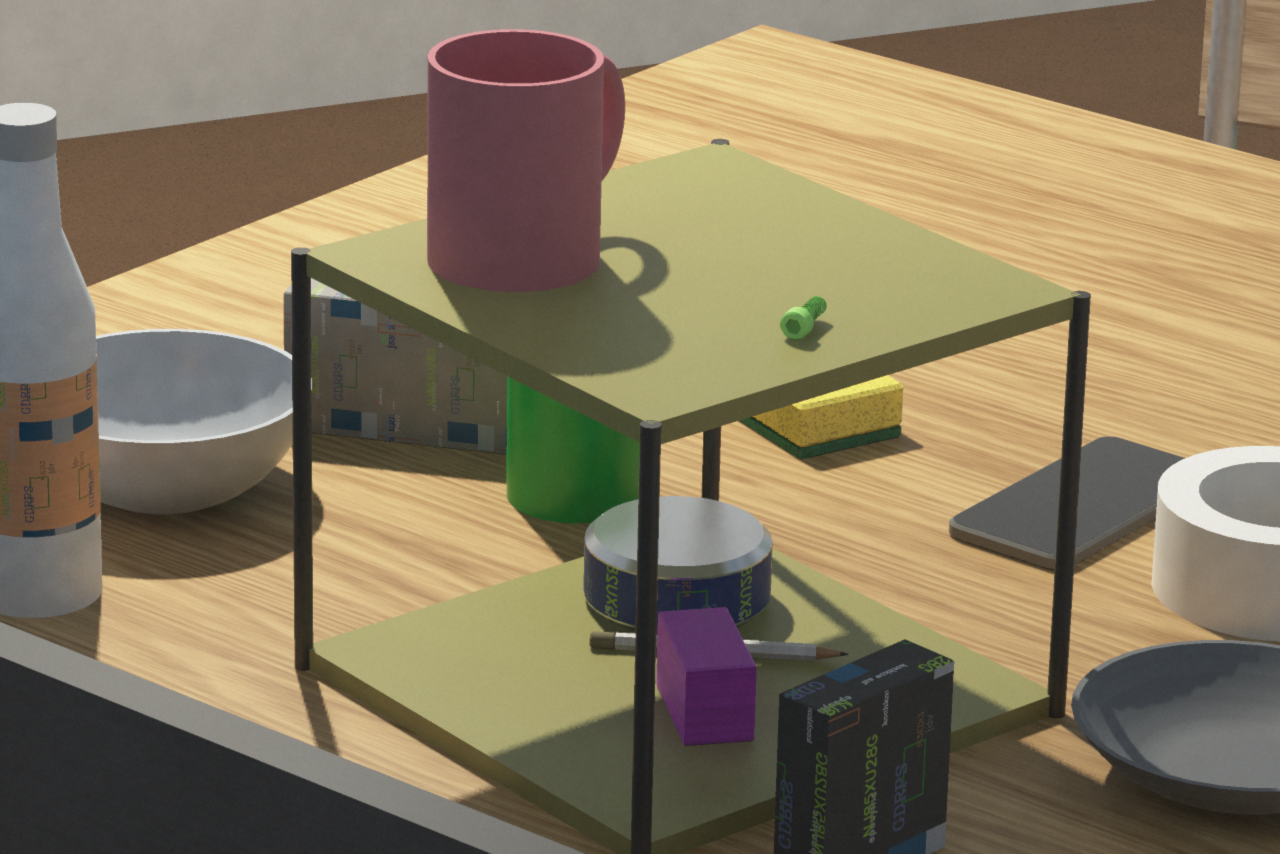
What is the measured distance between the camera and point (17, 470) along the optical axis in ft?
7.105

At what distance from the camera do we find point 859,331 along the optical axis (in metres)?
2.004

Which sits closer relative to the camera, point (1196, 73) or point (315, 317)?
point (315, 317)

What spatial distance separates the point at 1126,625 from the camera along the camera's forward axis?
2.210m

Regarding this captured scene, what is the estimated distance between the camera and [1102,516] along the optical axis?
7.553 ft

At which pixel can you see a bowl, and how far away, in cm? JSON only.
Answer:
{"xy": [188, 405], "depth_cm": 237.2}

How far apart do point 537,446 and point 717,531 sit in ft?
0.459

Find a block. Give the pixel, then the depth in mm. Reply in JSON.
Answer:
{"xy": [706, 676], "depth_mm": 2054}

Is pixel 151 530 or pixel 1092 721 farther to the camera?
pixel 151 530

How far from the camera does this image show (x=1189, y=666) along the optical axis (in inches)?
83.54

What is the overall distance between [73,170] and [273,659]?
3368 mm

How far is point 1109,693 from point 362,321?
1.520 feet

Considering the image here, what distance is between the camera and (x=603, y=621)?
217.9 centimetres

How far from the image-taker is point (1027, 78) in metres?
5.834

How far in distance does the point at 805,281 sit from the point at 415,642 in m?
0.253

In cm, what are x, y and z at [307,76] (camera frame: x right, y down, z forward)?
(-38.9, -41.0, 566.6)

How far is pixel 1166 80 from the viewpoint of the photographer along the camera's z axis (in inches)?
229.81

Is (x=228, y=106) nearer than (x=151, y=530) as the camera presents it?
No

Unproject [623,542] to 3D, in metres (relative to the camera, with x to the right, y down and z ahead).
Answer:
(-0.007, 0.052, 2.174)
